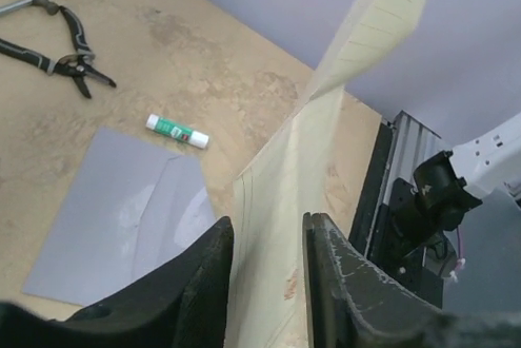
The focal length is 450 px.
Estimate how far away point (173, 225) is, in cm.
52.7
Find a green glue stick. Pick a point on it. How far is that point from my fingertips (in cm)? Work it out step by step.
Where the fingertips would meet: pixel (275, 220), depth ≈ 14.8 cm
Green glue stick: pixel (160, 126), depth ≈ 59.3 cm
Forward = object depth - fingertip depth = 59.3 - 14.8 = 44.5 cm
Right of the fingertips ≈ -17.5 cm
Down from the fingertips ≈ -5.1 cm
Total distance = √(forward² + right² + down²) = √(44.5² + (-17.5)² + (-5.1)²) = 48.1 cm
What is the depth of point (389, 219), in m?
0.700
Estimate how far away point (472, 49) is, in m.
0.804
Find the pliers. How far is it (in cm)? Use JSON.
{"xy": [74, 65], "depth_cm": 59.6}
